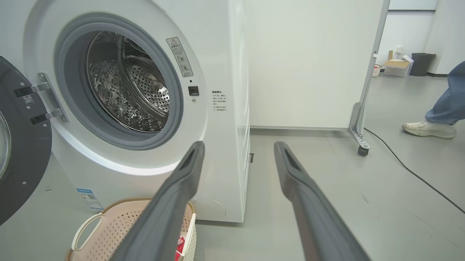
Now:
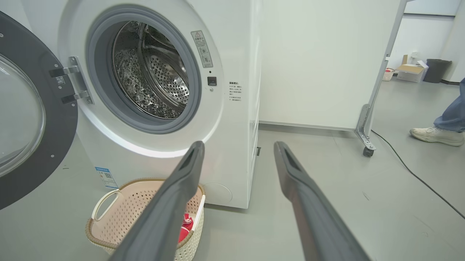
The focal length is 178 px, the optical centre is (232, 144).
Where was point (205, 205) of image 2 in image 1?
[197, 221]
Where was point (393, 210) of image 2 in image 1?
[394, 211]
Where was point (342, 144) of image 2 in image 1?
[335, 145]
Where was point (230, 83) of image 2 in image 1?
[213, 92]
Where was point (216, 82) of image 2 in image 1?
[198, 92]
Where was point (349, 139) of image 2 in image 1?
[343, 138]
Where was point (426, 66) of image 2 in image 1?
[412, 61]
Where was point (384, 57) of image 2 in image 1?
[372, 54]
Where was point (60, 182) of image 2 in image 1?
[43, 206]
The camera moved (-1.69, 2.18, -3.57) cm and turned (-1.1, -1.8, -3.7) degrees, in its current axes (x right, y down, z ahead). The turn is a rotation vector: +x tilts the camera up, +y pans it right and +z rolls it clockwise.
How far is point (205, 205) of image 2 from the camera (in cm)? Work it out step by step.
Same point in image 1: (197, 221)
Lens distortion: small
Corrected for the turn = (197, 221) rotated by (1.1, 1.8, 3.7) degrees = (198, 214)
Disparity in y = 214 − 205 = 9 px, too small to triangulate
Depth by eye ≈ 68.9 cm
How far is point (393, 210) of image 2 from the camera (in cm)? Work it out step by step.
Same point in image 1: (394, 211)
Lens distortion: too large to triangulate
Depth by eye ≈ 63.4 cm
